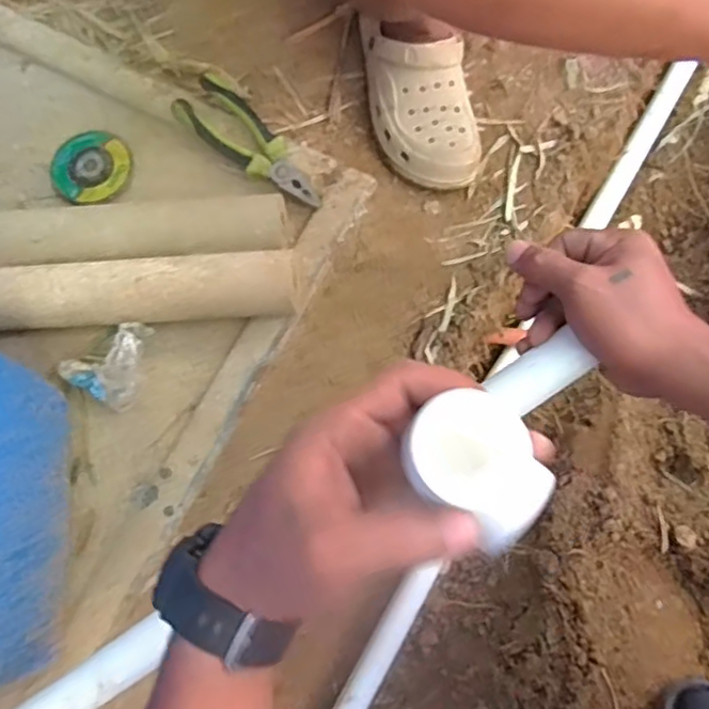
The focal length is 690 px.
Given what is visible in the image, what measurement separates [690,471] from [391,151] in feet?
1.630

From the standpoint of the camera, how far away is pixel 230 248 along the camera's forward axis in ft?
2.219

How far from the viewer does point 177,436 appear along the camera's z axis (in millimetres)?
673

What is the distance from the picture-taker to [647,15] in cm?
38.5

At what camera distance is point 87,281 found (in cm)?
66.0

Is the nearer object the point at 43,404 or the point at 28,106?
the point at 43,404

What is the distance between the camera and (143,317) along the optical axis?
2.179 ft

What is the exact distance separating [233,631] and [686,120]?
0.968 m

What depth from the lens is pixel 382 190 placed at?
82.2cm

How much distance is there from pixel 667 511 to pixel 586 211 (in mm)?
420

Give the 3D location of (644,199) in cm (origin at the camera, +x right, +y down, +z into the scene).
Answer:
(39.8, -21.3, 93.2)

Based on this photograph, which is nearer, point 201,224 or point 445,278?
point 201,224

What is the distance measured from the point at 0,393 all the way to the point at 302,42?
1.904 feet

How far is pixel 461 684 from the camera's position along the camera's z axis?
705 mm

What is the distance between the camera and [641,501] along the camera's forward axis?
72.8 cm

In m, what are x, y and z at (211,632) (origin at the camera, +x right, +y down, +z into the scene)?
(-0.058, 0.114, 0.287)

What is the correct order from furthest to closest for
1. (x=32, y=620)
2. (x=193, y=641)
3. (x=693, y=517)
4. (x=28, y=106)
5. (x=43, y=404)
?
(x=28, y=106), (x=693, y=517), (x=43, y=404), (x=32, y=620), (x=193, y=641)

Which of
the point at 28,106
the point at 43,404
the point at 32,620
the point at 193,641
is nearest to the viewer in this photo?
the point at 193,641

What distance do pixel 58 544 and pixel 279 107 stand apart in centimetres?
55.6

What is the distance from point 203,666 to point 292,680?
19.39 inches

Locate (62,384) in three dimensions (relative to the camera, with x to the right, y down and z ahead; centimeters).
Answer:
(-28.6, 3.0, 69.1)

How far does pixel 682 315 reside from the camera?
1.261ft

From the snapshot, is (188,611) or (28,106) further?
(28,106)
